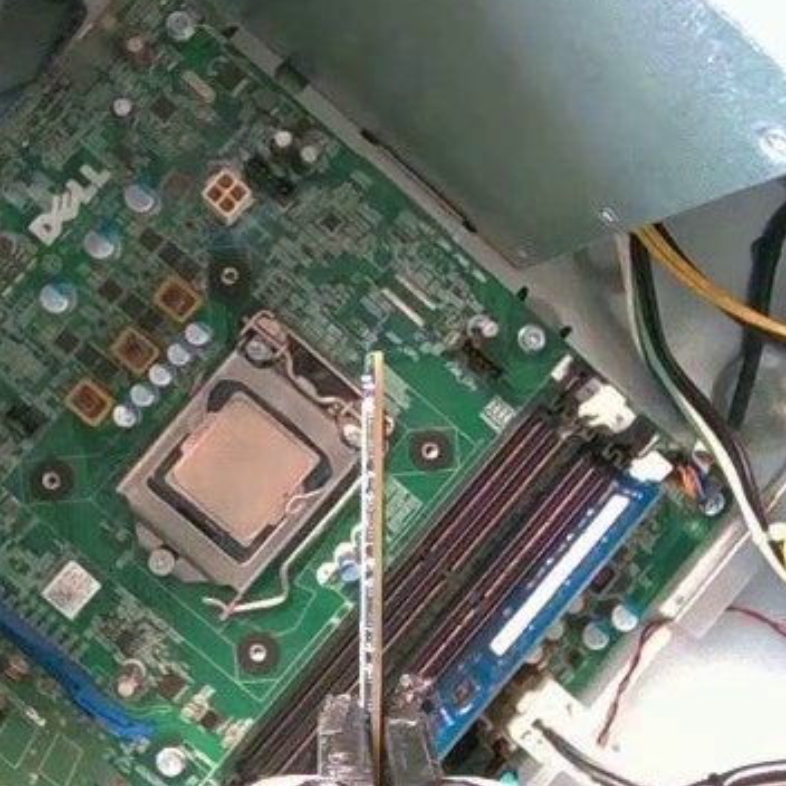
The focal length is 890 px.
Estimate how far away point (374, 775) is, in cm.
12.7
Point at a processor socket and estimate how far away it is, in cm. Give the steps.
Location: (235, 483)
Endpoints: (177, 554), (330, 368)
Size in the image = sqrt((330 - 177)^2 + (554 - 368)^2) = 241 px
Real size ≈ 6.7 cm
Depth = focal length * real size / size in the image = 890 * 6.7 / 241 = 24.7 cm
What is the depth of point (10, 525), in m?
0.244
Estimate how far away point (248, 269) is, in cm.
24.8
